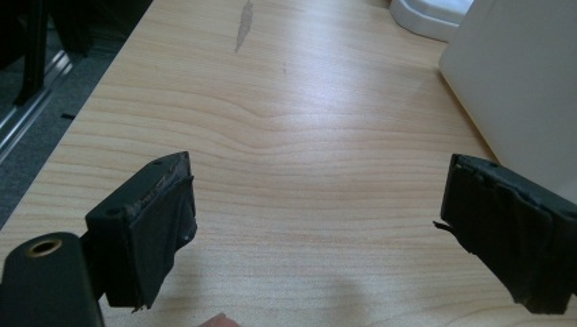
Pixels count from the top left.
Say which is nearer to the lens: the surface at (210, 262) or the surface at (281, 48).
surface at (210, 262)
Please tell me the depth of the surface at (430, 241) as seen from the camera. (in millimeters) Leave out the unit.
151
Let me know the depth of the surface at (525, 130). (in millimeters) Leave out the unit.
181
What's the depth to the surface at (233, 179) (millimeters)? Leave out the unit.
151
